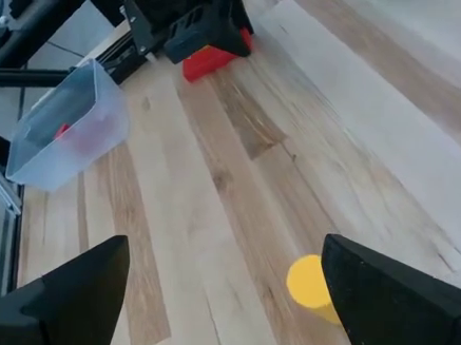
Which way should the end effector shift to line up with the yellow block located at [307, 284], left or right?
right

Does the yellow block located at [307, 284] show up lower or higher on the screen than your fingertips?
lower

